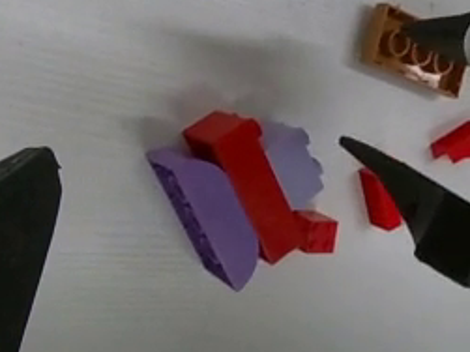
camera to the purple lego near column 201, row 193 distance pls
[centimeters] Around 29.5 centimeters
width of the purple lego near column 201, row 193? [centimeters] Around 2.6 centimeters
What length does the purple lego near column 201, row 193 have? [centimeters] Around 6.4 centimeters
